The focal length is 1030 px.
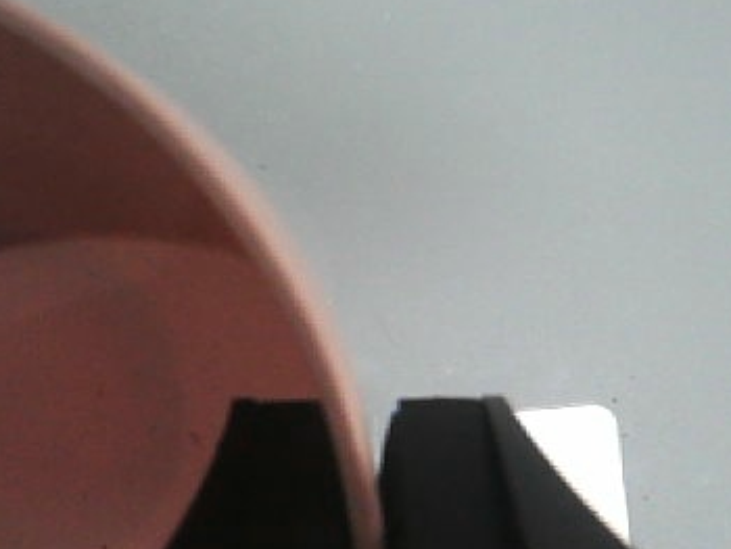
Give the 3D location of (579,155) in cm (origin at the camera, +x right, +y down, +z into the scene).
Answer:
(5.6, -3.1, 27.0)

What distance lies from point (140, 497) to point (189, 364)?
0.073 ft

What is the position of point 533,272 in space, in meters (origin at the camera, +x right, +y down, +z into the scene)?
(0.044, -0.001, 0.269)

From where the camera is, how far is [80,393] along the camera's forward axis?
0.171 m

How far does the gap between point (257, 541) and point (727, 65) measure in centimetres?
22.6

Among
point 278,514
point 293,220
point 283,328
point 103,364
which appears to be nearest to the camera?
point 278,514

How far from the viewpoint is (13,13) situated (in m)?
0.240

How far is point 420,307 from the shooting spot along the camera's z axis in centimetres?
26.6

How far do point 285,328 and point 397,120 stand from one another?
0.253ft

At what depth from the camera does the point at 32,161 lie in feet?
0.532

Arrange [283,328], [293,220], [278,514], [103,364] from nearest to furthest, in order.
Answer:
[278,514]
[103,364]
[283,328]
[293,220]

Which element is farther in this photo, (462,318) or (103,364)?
(462,318)

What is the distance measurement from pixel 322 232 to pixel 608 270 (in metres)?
0.076

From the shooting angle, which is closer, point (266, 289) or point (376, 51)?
point (266, 289)

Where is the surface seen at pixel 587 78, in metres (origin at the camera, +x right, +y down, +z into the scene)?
(0.059, -0.052, 0.269)

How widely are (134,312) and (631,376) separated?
148 mm

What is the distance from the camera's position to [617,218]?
0.271m

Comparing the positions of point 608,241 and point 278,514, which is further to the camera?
point 608,241

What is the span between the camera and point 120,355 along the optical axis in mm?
172

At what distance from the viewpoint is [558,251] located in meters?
0.270

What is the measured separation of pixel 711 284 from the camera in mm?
273

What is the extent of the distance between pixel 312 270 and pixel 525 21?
8.6cm

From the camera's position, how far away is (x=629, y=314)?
27.2 centimetres
